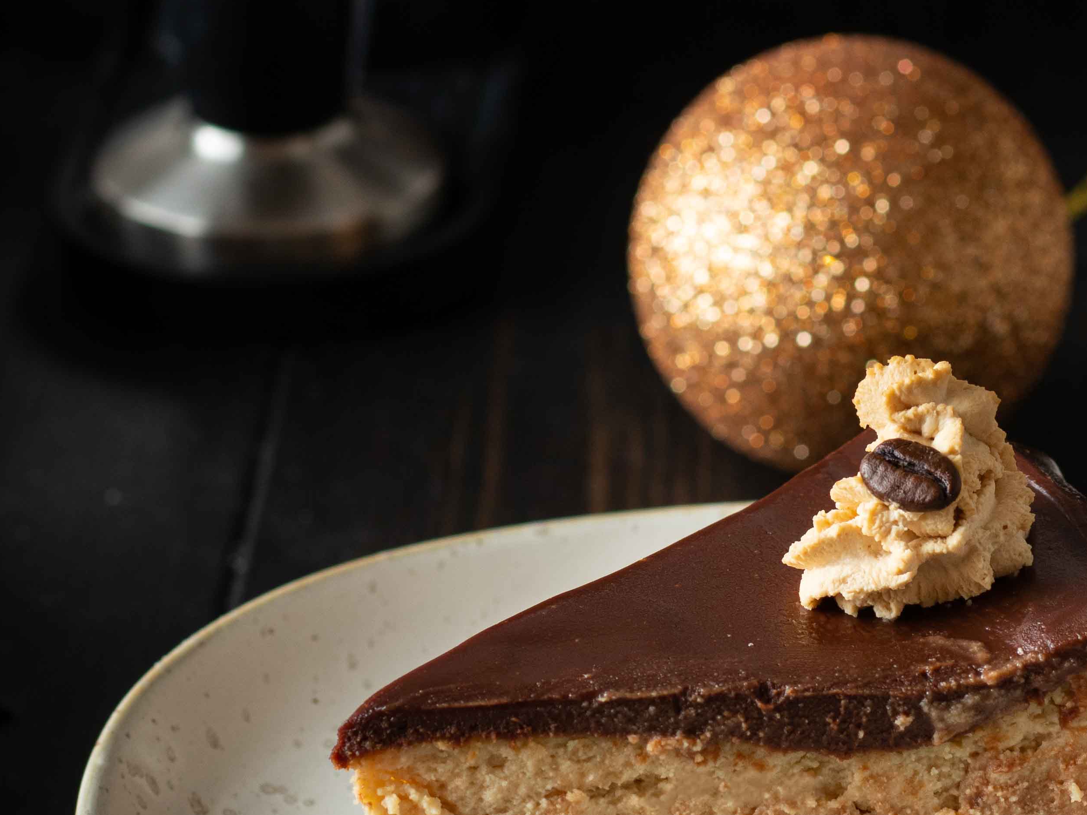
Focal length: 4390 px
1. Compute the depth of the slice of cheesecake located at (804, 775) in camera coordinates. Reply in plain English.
It's 52.6 centimetres away.
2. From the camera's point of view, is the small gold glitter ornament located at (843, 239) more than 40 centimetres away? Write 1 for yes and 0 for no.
1
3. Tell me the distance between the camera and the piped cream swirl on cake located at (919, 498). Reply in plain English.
Estimated at 52.3 centimetres.
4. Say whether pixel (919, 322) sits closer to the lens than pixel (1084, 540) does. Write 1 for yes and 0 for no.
0
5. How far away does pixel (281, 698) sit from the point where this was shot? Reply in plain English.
Its depth is about 55.9 centimetres.
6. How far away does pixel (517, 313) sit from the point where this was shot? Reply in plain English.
That's 71.0 centimetres.
